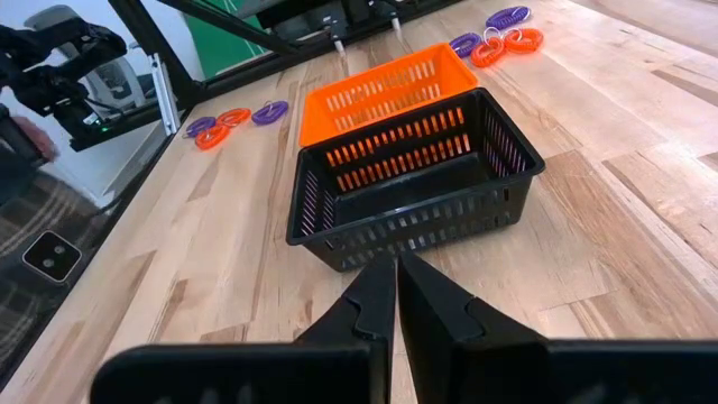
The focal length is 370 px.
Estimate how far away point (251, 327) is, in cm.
24.9
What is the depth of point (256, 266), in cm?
29.4
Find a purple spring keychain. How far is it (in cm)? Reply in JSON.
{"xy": [467, 40], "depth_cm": 48.9}
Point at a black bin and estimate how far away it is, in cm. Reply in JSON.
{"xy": [415, 183], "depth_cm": 30.3}
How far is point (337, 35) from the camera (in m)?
0.64
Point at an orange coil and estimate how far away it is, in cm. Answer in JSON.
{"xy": [489, 51], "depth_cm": 44.6}
